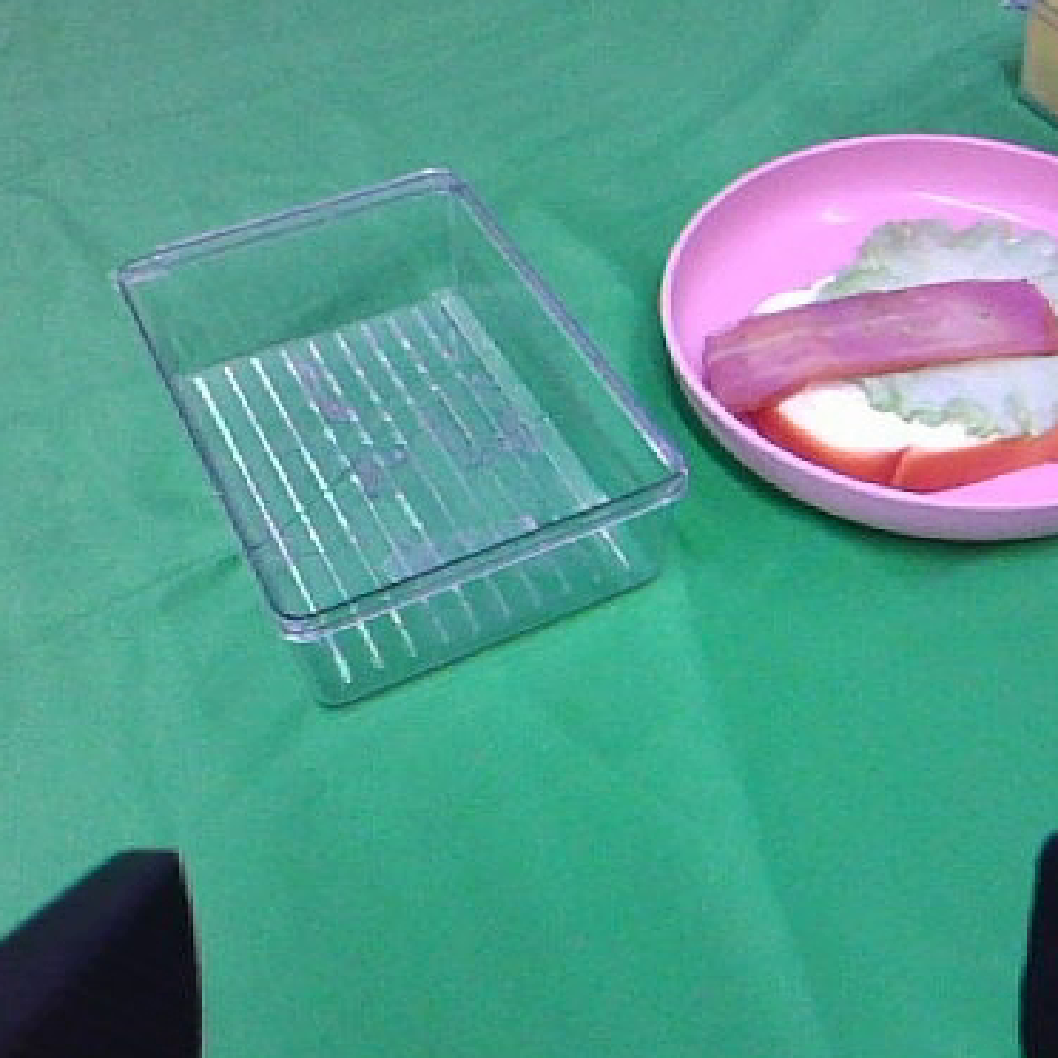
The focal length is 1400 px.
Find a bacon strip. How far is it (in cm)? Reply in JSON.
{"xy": [766, 356], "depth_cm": 50.4}
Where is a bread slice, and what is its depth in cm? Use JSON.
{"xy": [829, 422], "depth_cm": 48.5}
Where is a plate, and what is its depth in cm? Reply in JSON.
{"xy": [786, 223], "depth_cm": 57.2}
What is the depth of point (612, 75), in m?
0.676
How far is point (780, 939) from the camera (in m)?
0.383
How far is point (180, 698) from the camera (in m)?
0.438
